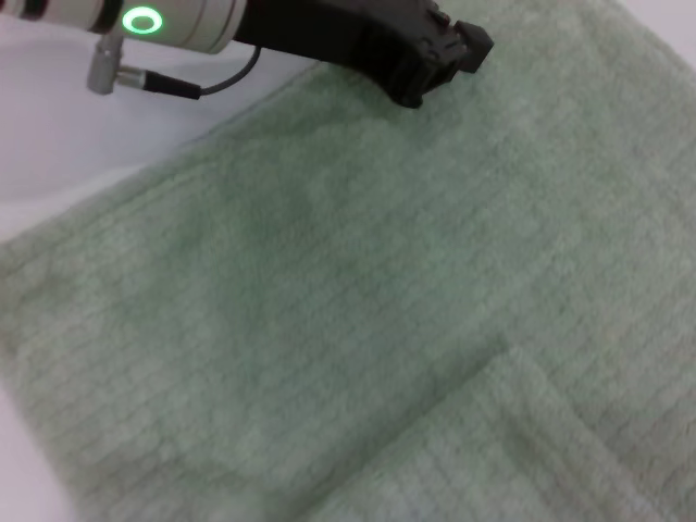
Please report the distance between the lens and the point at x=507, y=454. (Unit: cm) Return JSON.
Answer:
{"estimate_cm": 28.1}
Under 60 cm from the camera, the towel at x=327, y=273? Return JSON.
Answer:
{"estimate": true}
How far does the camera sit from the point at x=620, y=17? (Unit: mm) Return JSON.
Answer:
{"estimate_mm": 380}
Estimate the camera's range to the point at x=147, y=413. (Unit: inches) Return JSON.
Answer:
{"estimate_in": 10.9}
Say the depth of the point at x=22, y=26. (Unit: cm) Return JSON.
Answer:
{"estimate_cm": 35.2}
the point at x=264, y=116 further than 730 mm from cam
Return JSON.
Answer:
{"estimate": false}
